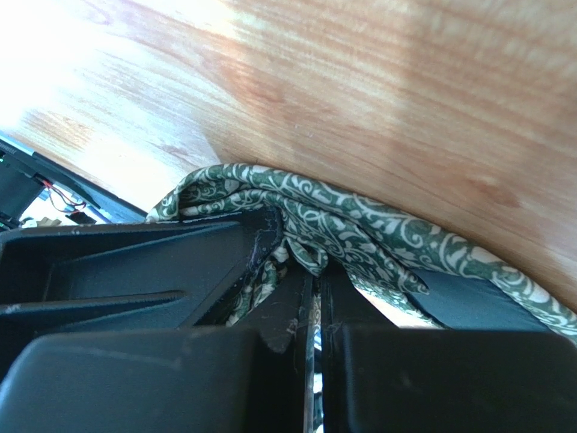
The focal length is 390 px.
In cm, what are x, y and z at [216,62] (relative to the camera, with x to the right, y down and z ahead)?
(-1.3, -2.9, 7.5)

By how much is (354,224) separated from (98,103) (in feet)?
0.34

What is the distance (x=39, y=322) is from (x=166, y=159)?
0.238 feet

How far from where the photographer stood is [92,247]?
12.5 cm

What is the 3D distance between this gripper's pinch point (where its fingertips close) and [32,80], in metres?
0.14

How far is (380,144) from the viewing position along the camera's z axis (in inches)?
2.69

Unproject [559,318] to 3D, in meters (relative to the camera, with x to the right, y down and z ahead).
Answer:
(0.060, 0.022, 0.080)

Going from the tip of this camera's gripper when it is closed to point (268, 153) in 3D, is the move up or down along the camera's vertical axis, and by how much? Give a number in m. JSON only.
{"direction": "up", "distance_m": 0.033}

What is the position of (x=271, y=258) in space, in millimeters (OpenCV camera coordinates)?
(-5, 13, 119)

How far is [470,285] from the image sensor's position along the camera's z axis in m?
0.09

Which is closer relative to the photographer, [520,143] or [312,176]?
[520,143]

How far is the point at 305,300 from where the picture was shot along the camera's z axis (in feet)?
0.31

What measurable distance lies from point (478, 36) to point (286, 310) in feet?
0.22

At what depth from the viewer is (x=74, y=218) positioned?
0.54 meters

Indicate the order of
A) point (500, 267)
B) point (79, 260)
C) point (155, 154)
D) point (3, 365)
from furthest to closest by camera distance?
point (155, 154)
point (79, 260)
point (3, 365)
point (500, 267)

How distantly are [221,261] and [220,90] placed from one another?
0.05 m

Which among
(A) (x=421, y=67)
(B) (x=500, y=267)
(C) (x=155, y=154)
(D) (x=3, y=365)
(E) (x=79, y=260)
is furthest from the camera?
(C) (x=155, y=154)

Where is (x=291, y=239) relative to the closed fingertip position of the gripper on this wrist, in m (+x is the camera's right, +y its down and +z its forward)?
(-0.011, -0.010, -0.030)

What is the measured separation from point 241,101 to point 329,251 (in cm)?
5.1

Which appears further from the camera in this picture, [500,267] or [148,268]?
[148,268]

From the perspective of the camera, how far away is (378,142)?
6.8 centimetres

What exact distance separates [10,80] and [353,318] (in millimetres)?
191

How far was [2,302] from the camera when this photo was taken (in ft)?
0.36

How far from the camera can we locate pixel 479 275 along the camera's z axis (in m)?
0.08

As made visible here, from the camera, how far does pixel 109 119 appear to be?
0.502 ft

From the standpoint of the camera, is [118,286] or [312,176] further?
[118,286]

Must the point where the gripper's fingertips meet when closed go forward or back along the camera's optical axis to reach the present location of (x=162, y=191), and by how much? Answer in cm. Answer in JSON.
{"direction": "forward", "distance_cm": 7.7}
